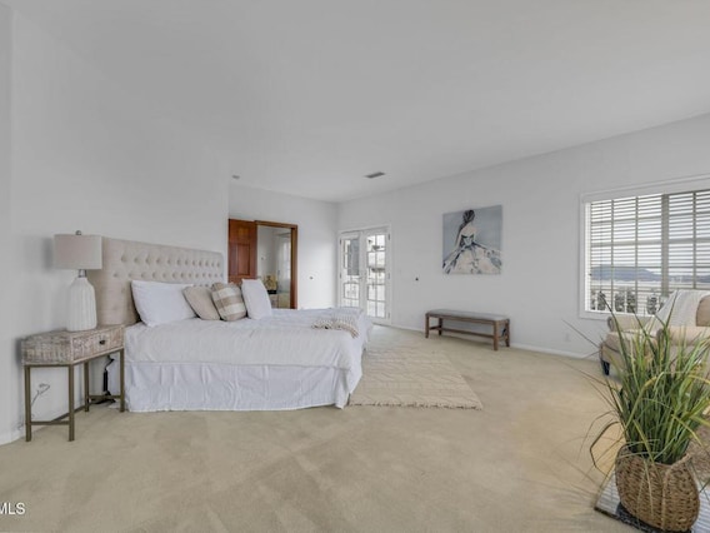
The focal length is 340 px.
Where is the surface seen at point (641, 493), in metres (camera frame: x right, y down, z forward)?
(1.24, 0.98, 1.39)

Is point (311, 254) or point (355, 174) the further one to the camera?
point (311, 254)

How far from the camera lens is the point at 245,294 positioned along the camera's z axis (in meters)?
3.67

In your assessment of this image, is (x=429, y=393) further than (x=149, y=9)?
Yes

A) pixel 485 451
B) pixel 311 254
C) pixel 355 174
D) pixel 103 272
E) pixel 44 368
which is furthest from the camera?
pixel 311 254

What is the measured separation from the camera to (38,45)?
2.47m

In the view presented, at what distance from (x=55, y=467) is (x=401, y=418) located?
2.10 meters

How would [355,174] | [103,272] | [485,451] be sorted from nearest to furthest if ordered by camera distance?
1. [485,451]
2. [103,272]
3. [355,174]

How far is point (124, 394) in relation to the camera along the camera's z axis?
2751 mm

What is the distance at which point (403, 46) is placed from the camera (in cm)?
242

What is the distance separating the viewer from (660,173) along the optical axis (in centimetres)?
352

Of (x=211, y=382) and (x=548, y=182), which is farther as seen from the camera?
(x=548, y=182)

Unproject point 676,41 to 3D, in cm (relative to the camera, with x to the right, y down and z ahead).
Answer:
(227, -158, 225)

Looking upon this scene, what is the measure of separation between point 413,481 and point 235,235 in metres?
5.08

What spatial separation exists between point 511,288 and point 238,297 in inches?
147

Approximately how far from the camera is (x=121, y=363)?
2.70 metres

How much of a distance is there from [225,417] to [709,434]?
11.2ft

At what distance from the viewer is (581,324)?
409 cm

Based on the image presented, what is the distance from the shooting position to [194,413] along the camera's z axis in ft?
8.82

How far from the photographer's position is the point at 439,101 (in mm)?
3163

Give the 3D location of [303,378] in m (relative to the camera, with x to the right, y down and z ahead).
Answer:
(-0.41, 0.91, 2.76)

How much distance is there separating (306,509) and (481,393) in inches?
77.8

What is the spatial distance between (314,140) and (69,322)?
2995 mm
